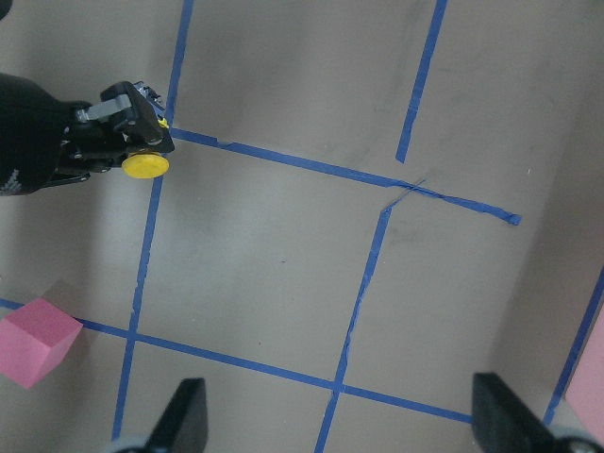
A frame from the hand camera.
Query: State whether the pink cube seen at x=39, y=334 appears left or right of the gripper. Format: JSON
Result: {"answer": "left"}
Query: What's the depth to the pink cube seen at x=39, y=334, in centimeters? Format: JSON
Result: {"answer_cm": 46.1}
